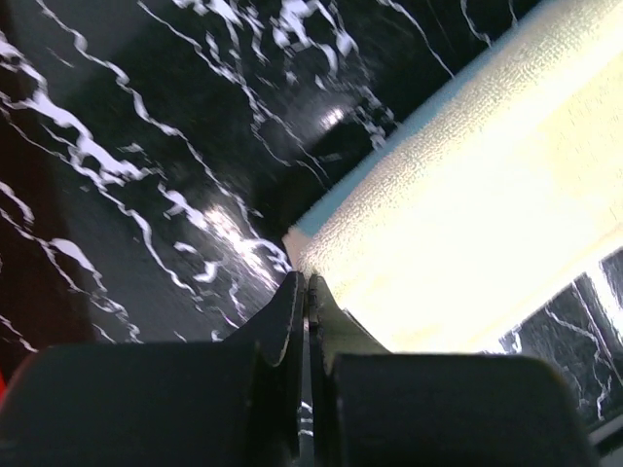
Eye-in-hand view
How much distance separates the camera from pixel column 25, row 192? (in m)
Roughly 0.206 m.

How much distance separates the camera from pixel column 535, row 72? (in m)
Roughly 0.139 m.

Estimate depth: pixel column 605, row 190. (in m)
Roughly 0.241 m.

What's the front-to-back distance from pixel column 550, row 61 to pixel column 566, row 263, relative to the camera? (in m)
Roughly 0.117 m.

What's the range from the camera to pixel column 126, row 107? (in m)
Roughly 0.200 m.

